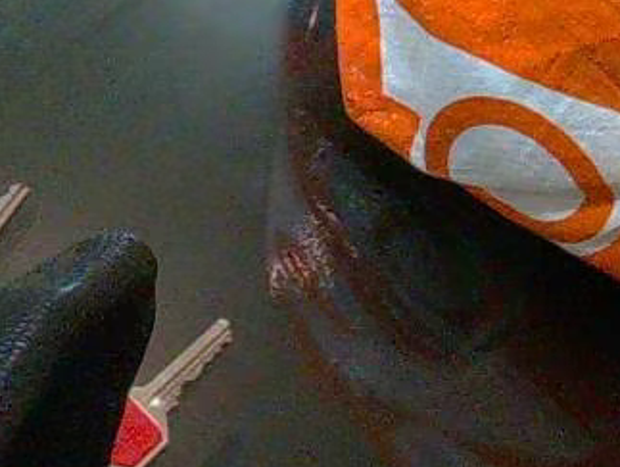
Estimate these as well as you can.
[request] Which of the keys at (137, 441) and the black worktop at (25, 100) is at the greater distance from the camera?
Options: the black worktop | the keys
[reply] the black worktop
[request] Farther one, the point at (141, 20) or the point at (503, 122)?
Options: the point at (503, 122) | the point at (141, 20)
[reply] the point at (141, 20)
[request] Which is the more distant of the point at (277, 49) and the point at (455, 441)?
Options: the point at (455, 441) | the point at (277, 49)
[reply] the point at (277, 49)
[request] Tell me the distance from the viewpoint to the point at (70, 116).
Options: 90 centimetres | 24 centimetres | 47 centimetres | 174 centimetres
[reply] 24 centimetres
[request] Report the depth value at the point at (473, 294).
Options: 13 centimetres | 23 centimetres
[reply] 23 centimetres
